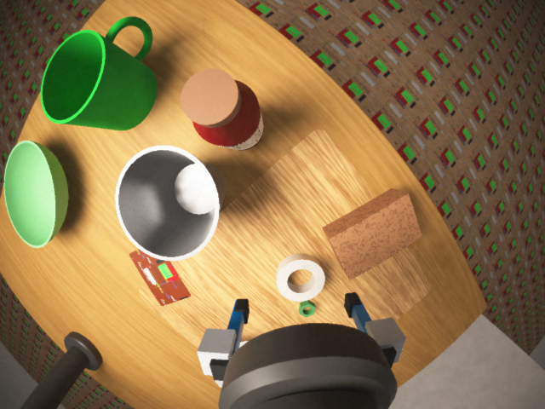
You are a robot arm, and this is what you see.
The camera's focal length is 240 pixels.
Q: Tell me if the box at column 373, row 232 is beyond 4 inches from the camera. Return a boolean.
A: true
Q: Determine whether the cup at column 169, row 202 or the nut at column 306, row 312 is closer to the camera.
A: the cup
Q: Distance of the card at column 160, row 278 from the lens?
A: 11.2 inches
Q: How much distance separates the camera from the spot at pixel column 16, row 167?
A: 8.4 inches
